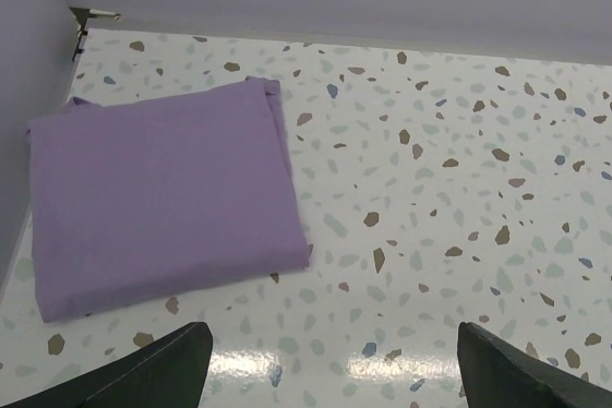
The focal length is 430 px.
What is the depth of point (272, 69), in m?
0.505
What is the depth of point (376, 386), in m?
0.385
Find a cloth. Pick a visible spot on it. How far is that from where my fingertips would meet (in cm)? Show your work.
Where the fingertips would meet: pixel (332, 330), depth ≈ 14.8 cm
Cloth: pixel (164, 196), depth ≈ 40.4 cm
Forward = object depth - fingertip depth = 40.4 - 14.8 = 25.6 cm
Right of the fingertips ≈ -17.5 cm
Down from the fingertips ≈ -8.5 cm
Distance = sqrt(forward^2 + right^2 + down^2) = sqrt(25.6^2 + (-17.5)^2 + (-8.5)^2) = 32.2 cm
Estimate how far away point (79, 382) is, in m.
0.090
